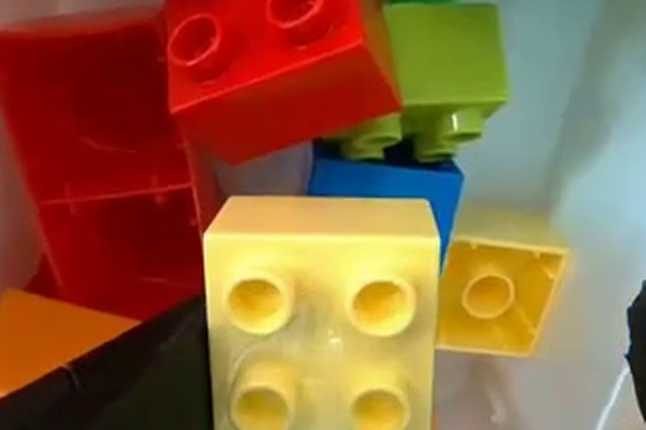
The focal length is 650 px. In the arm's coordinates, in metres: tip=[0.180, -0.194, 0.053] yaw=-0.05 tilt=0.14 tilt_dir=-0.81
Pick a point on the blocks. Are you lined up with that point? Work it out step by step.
Blocks: at (321, 321)
Where the gripper would land: (425, 309)
Gap right in the picture ≈ -0.019 m
Gap up in the picture ≈ 0.011 m
Picture right, in the arm's axes = (cos(yaw), sin(yaw)) = (cos(-0.05), sin(-0.05)) = (0.999, -0.050)
Picture up, in the arm's axes = (-sin(yaw), cos(yaw)) = (0.050, 0.999)
Move = gap right × picture right + gap up × picture up = -0.019 × (0.999, -0.050) + 0.011 × (0.050, 0.999) = (-0.018, 0.012) m
Goal = tip + move = (0.180, -0.194) + (-0.018, 0.012) = (0.162, -0.182) m
Length of the move = √((-0.018)² + 0.012²) = 0.022 m
Lined up (within 0.02 m)? 0.022 ≥ 0.02, so no
